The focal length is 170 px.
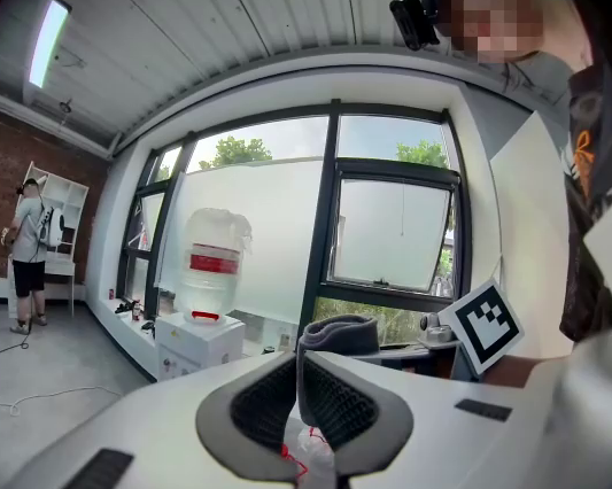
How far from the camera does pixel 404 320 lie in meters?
0.978

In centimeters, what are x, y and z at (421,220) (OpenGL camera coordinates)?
(79.1, 17.5, -108.0)

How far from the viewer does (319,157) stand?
50.35 inches

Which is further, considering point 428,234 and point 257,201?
point 257,201

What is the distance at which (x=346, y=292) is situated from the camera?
1.002 m

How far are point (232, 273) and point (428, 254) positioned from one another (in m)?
1.202

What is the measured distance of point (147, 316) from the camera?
4.400 ft

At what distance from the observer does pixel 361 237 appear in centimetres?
113.2

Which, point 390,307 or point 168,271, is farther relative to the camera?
point 168,271

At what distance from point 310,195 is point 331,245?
40.1 centimetres

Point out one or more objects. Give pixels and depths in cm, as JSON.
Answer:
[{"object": "cloth", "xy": [338, 334], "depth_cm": 15.8}, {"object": "dispenser", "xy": [198, 342], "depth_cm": 48.9}]

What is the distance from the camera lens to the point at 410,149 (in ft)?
3.795

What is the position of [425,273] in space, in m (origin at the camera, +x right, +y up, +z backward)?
(0.807, -0.180, -1.038)

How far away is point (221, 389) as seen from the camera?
0.052 meters

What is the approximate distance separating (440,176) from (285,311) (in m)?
1.394

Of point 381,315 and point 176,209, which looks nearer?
point 381,315

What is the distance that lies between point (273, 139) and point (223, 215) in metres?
1.155

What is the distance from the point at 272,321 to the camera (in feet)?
3.748
